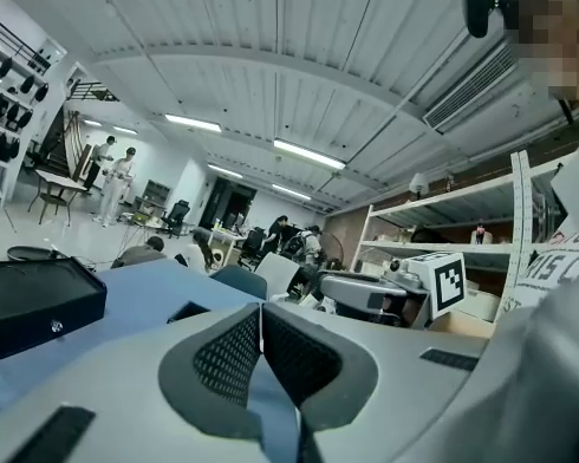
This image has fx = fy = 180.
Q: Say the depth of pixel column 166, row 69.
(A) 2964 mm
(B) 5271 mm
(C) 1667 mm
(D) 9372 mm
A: C
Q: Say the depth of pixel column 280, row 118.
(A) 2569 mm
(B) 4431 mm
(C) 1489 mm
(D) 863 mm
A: A
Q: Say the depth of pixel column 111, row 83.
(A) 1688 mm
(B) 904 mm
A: A
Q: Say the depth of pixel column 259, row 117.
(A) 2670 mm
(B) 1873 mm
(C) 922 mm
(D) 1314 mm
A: A
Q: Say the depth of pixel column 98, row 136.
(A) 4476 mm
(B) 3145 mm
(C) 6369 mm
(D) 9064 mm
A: B
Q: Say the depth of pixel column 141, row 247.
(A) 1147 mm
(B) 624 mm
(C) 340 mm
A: A
